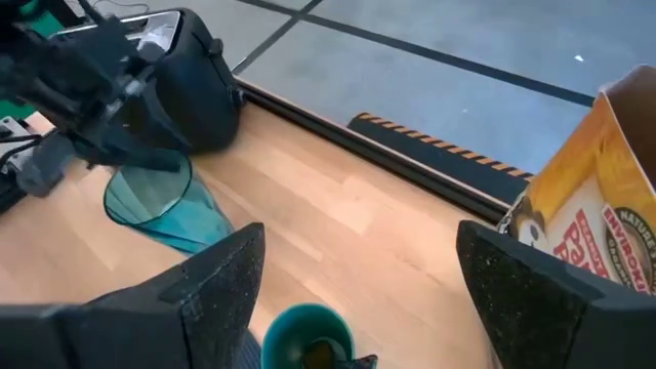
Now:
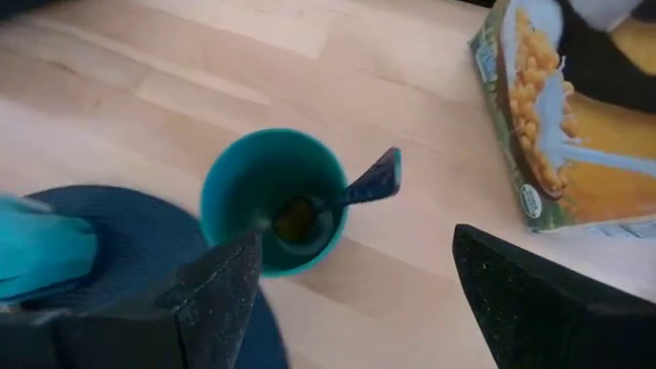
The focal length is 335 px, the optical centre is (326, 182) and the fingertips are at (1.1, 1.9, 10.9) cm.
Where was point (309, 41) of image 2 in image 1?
[358, 220]
